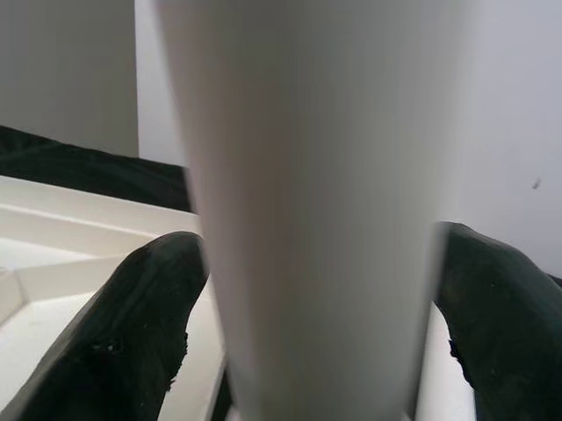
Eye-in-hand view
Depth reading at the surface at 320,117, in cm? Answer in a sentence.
The camera sees the surface at 320,117 at a depth of 6.6 cm.
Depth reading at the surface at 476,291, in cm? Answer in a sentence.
The camera sees the surface at 476,291 at a depth of 7.4 cm.
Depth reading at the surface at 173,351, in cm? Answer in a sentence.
The camera sees the surface at 173,351 at a depth of 7.4 cm.
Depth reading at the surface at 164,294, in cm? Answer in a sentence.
The camera sees the surface at 164,294 at a depth of 7.2 cm.
